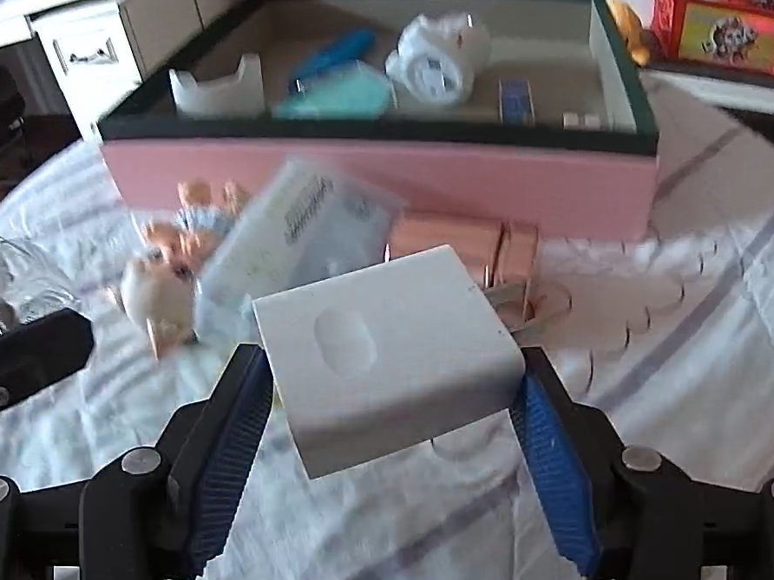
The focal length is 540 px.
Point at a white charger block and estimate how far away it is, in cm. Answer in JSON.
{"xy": [384, 357], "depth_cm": 10.2}
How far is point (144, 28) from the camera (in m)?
1.008
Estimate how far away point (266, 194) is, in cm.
20.5
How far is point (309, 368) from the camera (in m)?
0.098
